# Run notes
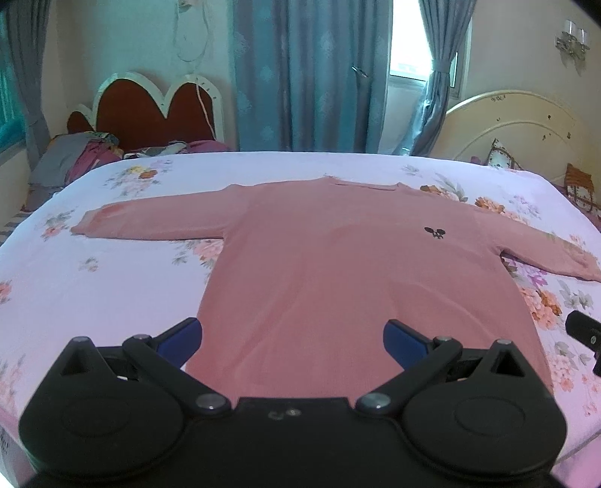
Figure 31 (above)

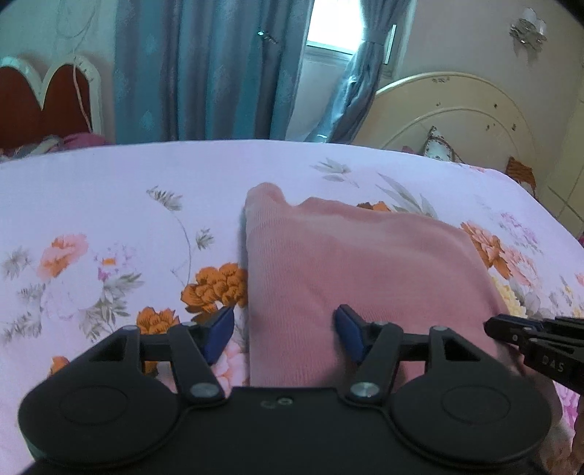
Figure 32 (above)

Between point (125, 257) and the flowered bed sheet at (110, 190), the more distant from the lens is the flowered bed sheet at (110, 190).
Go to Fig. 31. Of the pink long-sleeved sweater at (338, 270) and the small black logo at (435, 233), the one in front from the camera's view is the pink long-sleeved sweater.
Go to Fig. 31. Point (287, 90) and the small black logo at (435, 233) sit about 126.7 cm from each other.
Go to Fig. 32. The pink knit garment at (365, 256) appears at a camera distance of 19.6 cm.
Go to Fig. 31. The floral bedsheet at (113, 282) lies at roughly 38.0 cm from the camera.
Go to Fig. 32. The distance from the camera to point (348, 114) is 110.1 cm.
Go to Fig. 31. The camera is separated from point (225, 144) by 162.6 cm.
